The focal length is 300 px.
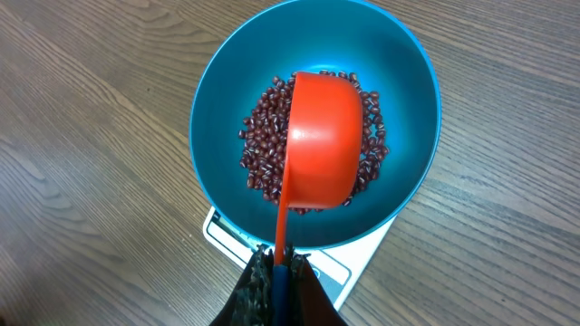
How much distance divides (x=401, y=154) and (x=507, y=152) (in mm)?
100

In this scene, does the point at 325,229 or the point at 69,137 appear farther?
the point at 69,137

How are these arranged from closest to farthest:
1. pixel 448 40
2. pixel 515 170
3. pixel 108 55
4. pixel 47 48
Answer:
pixel 515 170, pixel 448 40, pixel 108 55, pixel 47 48

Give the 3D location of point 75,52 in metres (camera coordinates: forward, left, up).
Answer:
(0.425, 0.309, 0.159)

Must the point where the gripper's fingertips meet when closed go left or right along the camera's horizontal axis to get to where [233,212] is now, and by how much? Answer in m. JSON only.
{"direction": "left", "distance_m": 0.038}

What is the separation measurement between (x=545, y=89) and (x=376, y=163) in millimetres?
151

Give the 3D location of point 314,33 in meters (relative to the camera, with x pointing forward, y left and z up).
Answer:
(0.226, -0.020, 0.099)

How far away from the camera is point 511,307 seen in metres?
0.223

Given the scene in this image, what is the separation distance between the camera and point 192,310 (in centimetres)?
31.1

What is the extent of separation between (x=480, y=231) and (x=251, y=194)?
188 millimetres

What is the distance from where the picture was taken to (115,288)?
34.8 centimetres

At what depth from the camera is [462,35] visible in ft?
0.851

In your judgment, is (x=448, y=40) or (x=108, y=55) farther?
(x=108, y=55)

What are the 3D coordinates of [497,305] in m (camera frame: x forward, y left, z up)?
(0.226, -0.164, -0.112)

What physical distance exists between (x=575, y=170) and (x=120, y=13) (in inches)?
20.89

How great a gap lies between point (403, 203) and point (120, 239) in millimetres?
336

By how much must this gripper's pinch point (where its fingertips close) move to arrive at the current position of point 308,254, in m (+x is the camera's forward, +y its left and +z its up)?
(0.163, -0.019, -0.047)

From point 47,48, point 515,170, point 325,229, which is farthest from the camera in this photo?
point 47,48

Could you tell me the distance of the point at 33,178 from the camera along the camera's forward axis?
1.380ft

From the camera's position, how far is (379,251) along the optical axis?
259 mm

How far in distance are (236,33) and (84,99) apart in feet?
1.030

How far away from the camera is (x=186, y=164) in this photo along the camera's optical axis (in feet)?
1.106

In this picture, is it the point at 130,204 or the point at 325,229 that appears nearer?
the point at 325,229

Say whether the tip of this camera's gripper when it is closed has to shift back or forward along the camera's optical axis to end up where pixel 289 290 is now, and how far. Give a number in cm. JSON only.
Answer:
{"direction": "back", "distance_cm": 2.0}

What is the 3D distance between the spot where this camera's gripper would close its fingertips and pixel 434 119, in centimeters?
12.4

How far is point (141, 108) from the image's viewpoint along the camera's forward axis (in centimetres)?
37.0

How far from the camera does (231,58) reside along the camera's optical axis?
0.732 feet
